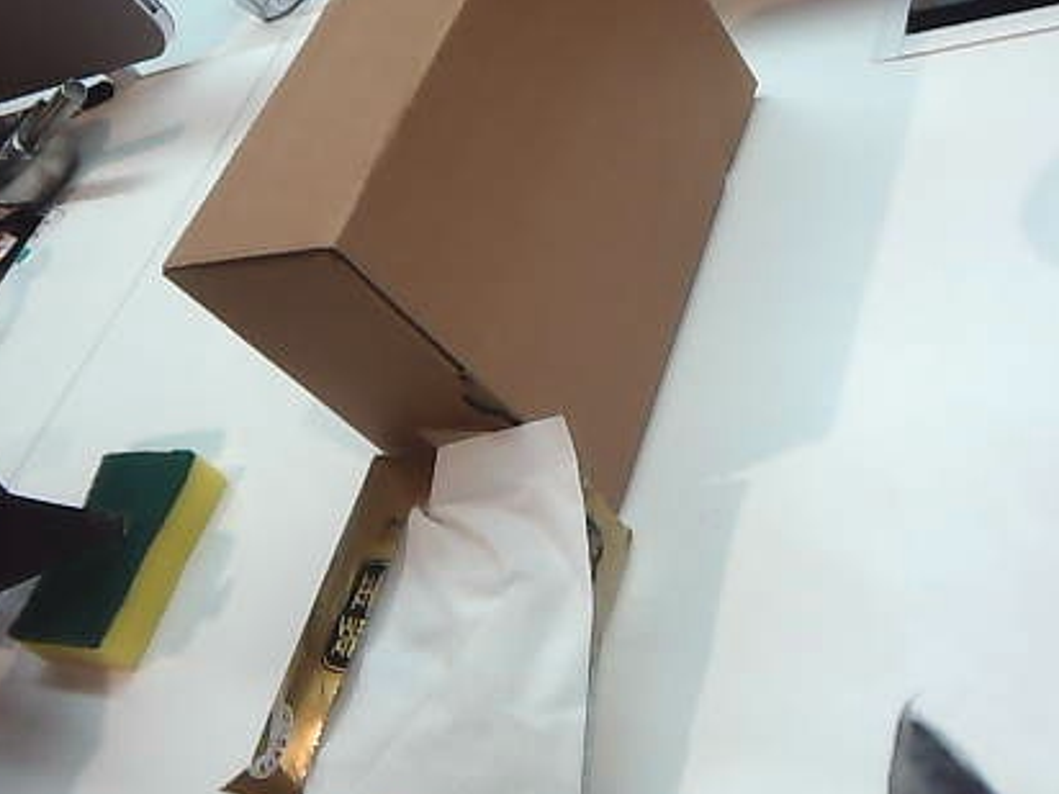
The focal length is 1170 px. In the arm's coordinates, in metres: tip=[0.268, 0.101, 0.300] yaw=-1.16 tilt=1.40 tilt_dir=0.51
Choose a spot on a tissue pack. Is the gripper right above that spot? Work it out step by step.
Tissue pack: pixel (458, 669)
Going straight down, the gripper lands: below the image
Gap right in the image: about -0.148 m
Gap up in the image: about 0.146 m
Image right, in the arm's axes = (cos(yaw), sin(yaw)) = (cos(-1.16), sin(-1.16)) = (0.399, -0.917)
Image up, in the arm's axes = (-sin(yaw), cos(yaw)) = (0.917, 0.399)
Move = gap right * image right + gap up * image up = -0.148 * (0.399, -0.917) + 0.146 * (0.917, 0.399) = (0.075, 0.194) m
New position = tip + move = (0.268, 0.101) + (0.075, 0.194) = (0.343, 0.295) m
Distance to move = sqrt(0.075^2 + 0.194^2) = 0.208 m
Lined up (within 0.02 m)? 0.208 >= 0.02, so no
